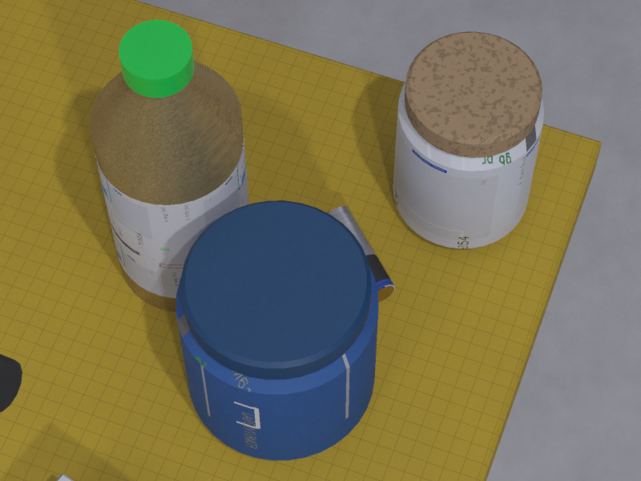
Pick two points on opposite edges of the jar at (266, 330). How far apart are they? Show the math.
Physical size ≈ 8.5 cm
Opposite edges: (179, 330), (376, 330)
Size in the image = 376 − 179 = 197 px
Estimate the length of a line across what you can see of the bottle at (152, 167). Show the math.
Physical size ≈ 6.4 cm
Opposite edges: (101, 178), (243, 149)
Size in the image = √((243 − 101)² + (178 − 149)²) = 145 px
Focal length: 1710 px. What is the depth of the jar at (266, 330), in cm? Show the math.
Distance = focal length × physical size ÷ size in the image = 1710 × 8.5 ÷ 197 = 73.8 cm
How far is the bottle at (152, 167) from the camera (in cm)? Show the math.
Distance = focal length × physical size ÷ size in the image = 1710 × 6.4 ÷ 145 = 75.5 cm
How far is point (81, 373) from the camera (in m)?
0.815
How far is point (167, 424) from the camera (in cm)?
80.2
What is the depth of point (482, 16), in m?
1.794
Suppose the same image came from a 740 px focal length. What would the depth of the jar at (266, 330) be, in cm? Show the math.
Distance = focal length × physical size ÷ size in the image = 740 × 8.5 ÷ 197 = 31.9 cm
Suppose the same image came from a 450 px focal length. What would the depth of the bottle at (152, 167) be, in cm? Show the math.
Distance = focal length × physical size ÷ size in the image = 450 × 6.4 ÷ 145 = 19.9 cm
